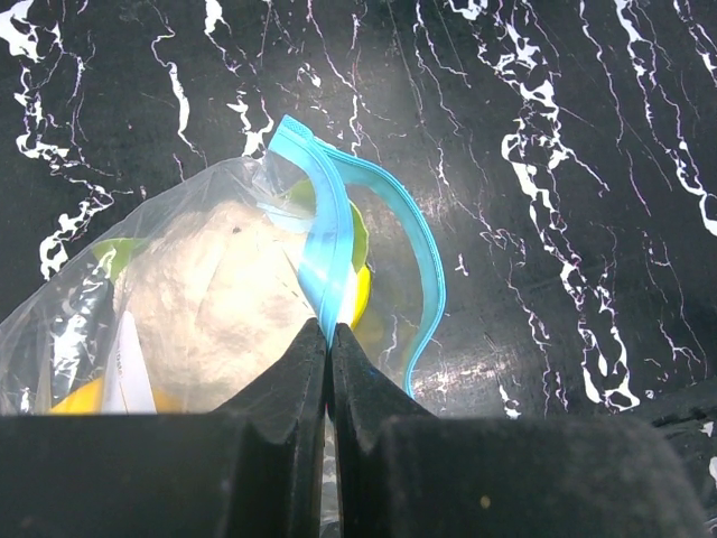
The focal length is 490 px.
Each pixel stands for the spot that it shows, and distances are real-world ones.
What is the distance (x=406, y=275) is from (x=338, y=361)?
8.96 inches

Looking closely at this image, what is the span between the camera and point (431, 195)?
34.4 centimetres

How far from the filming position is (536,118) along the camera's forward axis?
0.37 m

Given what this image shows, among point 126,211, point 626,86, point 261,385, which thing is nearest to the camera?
point 261,385

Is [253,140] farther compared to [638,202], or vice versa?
[638,202]

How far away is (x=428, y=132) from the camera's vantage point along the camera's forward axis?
34.9 centimetres

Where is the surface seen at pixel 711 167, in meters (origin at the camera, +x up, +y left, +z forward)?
(0.081, -0.281, 0.396)

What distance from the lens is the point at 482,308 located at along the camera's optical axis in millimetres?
341

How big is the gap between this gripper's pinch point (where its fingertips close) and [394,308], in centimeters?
18.3

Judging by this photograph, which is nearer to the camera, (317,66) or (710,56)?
(317,66)

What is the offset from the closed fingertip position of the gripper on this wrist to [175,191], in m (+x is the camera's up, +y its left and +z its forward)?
(0.069, 0.108, 0.156)

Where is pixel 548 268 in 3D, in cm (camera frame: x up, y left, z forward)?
(0.0, -13.7, 35.6)

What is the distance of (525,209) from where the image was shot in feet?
1.17

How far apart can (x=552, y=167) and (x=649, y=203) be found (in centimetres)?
8.3

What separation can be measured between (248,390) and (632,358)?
352 millimetres

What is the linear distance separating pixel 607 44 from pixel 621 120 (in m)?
0.06

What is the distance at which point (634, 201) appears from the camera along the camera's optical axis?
378 mm

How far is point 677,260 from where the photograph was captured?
379 mm

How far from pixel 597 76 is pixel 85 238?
390 millimetres

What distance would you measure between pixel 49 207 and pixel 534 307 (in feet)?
1.08

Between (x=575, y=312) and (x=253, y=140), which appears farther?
(x=575, y=312)

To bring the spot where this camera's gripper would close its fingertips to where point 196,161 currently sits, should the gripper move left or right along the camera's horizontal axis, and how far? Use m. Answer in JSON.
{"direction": "left", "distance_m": 0.097}

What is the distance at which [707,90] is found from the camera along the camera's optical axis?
0.41 metres

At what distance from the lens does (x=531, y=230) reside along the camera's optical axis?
0.36 meters

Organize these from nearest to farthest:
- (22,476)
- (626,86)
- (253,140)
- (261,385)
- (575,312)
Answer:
(22,476)
(261,385)
(253,140)
(575,312)
(626,86)

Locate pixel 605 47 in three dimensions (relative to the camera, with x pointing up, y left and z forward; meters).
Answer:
(0.175, -0.195, 0.390)

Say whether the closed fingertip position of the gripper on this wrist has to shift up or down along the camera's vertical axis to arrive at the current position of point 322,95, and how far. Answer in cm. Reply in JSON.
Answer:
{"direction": "up", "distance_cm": 13.9}
